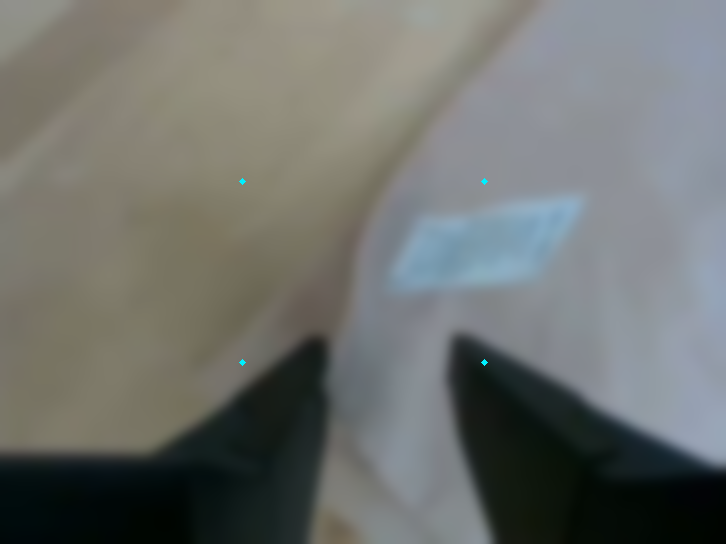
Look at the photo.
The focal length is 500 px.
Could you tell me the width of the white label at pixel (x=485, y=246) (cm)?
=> roughly 2.1 cm
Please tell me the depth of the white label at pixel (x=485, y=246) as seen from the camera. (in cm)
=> roughly 13.9 cm
